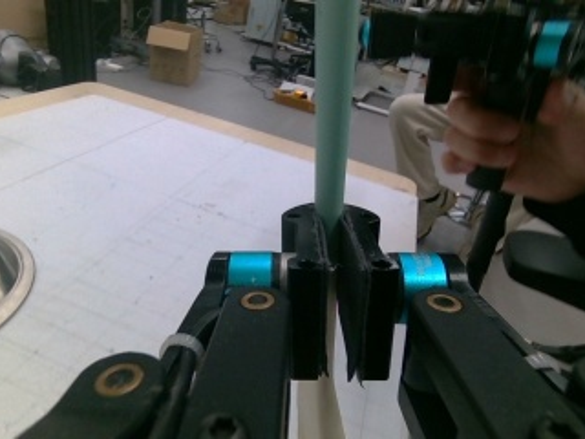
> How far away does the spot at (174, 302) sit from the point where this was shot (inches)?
Roughly 11.0 inches.
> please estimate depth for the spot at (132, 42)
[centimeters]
The spot at (132, 42) sits about 311.4 centimeters away.
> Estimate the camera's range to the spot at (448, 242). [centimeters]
Maybe 161.4 centimeters.
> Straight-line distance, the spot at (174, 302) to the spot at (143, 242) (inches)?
About 3.0 inches apart.
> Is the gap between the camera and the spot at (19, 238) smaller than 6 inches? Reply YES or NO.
NO
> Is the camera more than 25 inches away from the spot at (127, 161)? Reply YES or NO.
NO
